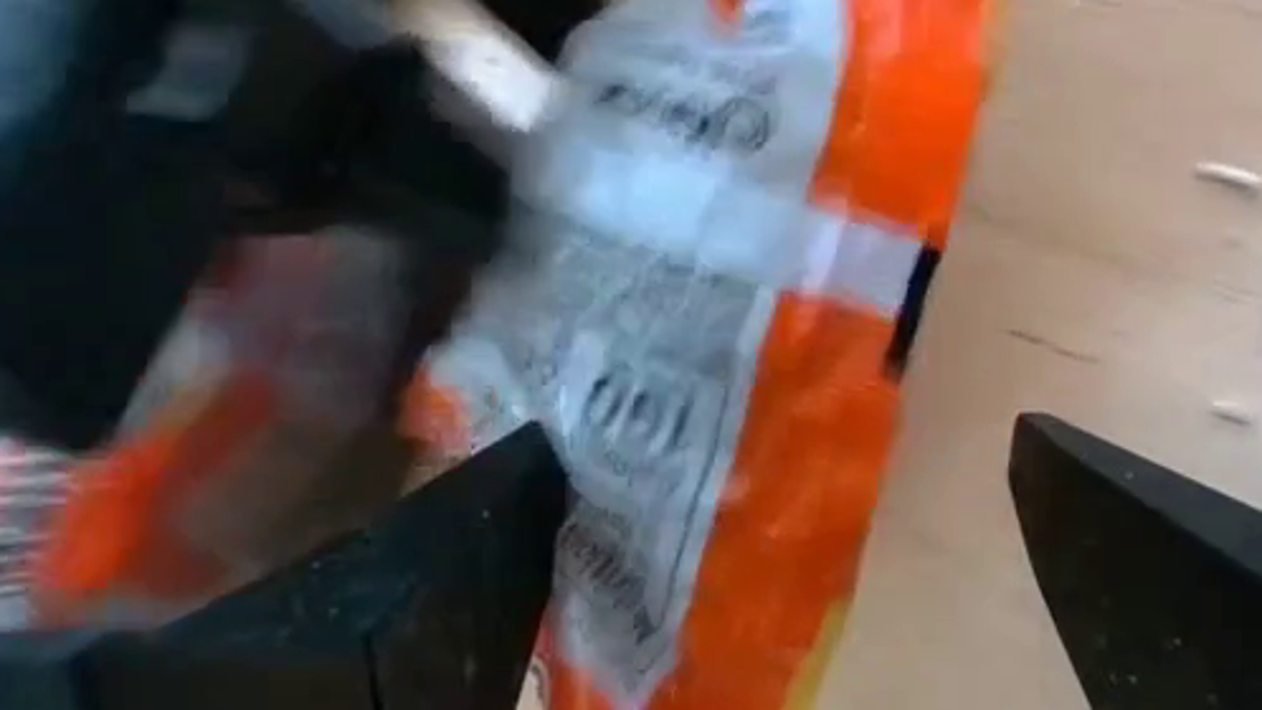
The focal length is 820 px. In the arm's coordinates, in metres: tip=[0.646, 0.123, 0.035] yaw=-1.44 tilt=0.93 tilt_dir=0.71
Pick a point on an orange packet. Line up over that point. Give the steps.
Orange packet: pixel (741, 341)
Going straight down, the gripper lands at: (791, 457)
Gap right in the picture ~ 0.012 m (measured in the arm's xy plane; from this camera angle, the point appears left of the landing spot)
Gap up in the picture ~ 0.005 m
Picture right, in the arm's axes = (cos(yaw), sin(yaw)) = (cos(-1.44), sin(-1.44)) = (0.130, -0.991)
Picture up, in the arm's axes = (-sin(yaw), cos(yaw)) = (0.991, 0.130)
Move = gap right * picture right + gap up * picture up = 0.012 * (0.130, -0.991) + 0.005 * (0.991, 0.130) = (0.007, -0.011) m
New position = tip + move = (0.646, 0.123) + (0.007, -0.011) = (0.653, 0.112) m
Length of the move = sqrt(0.007**2 + (-0.011)**2) = 0.013 m
Lined up already (within 0.02 m)? 0.013 < 0.02, so yes
